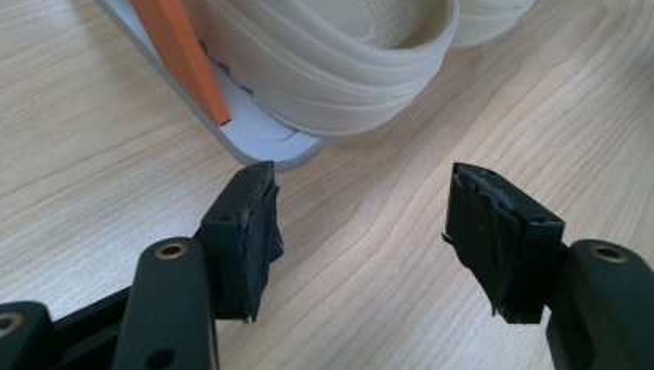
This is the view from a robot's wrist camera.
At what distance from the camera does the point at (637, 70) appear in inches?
10.3 inches

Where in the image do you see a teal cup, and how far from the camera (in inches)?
This photo doesn't show any teal cup.

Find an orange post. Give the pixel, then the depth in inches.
(177, 51), 5.1 inches

